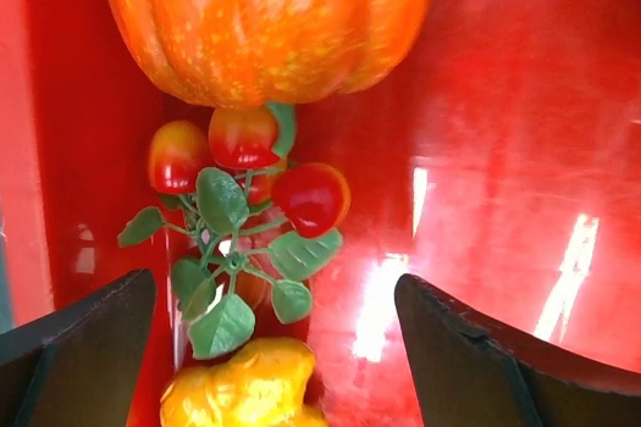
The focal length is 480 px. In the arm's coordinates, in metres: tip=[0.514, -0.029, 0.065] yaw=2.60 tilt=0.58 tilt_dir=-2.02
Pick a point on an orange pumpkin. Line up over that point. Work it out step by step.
Orange pumpkin: pixel (269, 4)
Spot straight below the gripper: (281, 248)
Offset right in the image ≈ 0.001 m
Offset up in the image ≈ 0.075 m
Image right, in the arm's axes = (cos(yaw), sin(yaw)) = (cos(2.60), sin(2.60)) = (-0.857, 0.516)
Image up, in the arm's axes = (-sin(yaw), cos(yaw)) = (-0.516, -0.857)
Move = offset right × image right + offset up × image up = 0.001 × (-0.857, 0.516) + 0.075 × (-0.516, -0.857) = (-0.040, -0.064) m
Goal = tip + move = (0.514, -0.029) + (-0.040, -0.064) = (0.474, -0.093) m
Distance to move = √((-0.040)² + (-0.064)²) = 0.075 m
Lined up before moving (within 0.02 m)? 0.075 ≥ 0.02, so no
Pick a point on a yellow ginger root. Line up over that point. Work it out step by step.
Yellow ginger root: pixel (243, 420)
Spot straight below the gripper: (281, 248)
Offset right in the image ≈ -0.013 m
Offset up in the image ≈ -0.070 m
Image right, in the arm's axes = (cos(yaw), sin(yaw)) = (cos(2.60), sin(2.60)) = (-0.857, 0.516)
Image up, in the arm's axes = (-sin(yaw), cos(yaw)) = (-0.516, -0.857)
Move = offset right × image right + offset up × image up = -0.013 × (-0.857, 0.516) + (-0.070) × (-0.516, -0.857) = (0.047, 0.053) m
Goal = tip + move = (0.514, -0.029) + (0.047, 0.053) = (0.561, 0.024) m
Distance to move = √(0.047² + 0.053²) = 0.071 m
Lined up before moving (within 0.02 m)? 0.071 ≥ 0.02, so no
